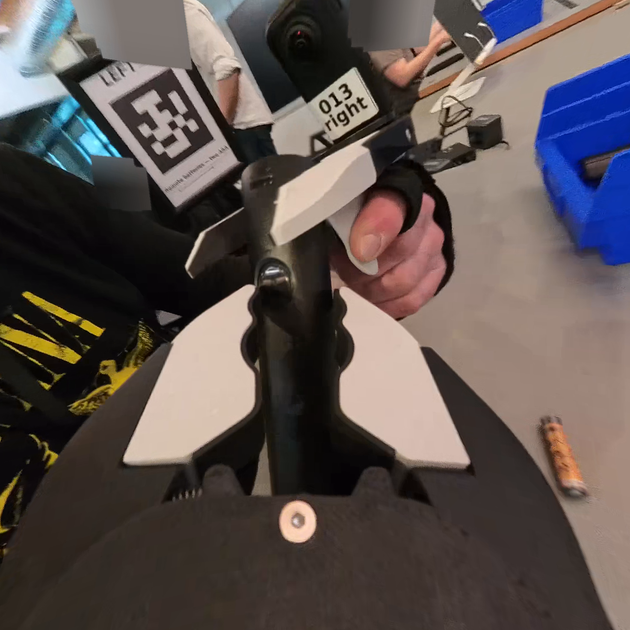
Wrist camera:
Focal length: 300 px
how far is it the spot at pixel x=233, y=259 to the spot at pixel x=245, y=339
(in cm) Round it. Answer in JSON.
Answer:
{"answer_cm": 36}
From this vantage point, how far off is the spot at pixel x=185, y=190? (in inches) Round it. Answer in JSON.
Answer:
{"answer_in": 27}
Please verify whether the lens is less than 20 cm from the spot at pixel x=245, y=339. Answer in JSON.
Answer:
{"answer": true}
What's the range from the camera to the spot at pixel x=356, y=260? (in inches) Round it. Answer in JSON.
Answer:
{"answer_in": 6}
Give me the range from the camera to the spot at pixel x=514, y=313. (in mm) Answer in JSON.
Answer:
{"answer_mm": 275}
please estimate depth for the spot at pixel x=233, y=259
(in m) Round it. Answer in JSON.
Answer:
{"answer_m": 0.43}
